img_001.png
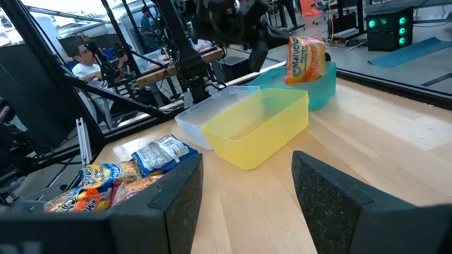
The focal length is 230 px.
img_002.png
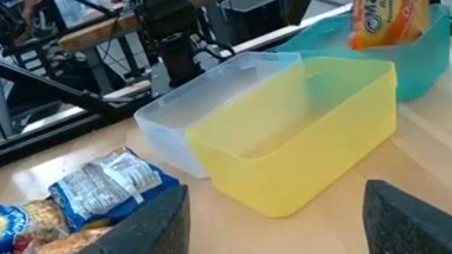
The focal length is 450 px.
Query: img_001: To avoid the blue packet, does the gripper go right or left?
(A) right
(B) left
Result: (A) right
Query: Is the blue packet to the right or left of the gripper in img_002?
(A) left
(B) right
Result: (A) left
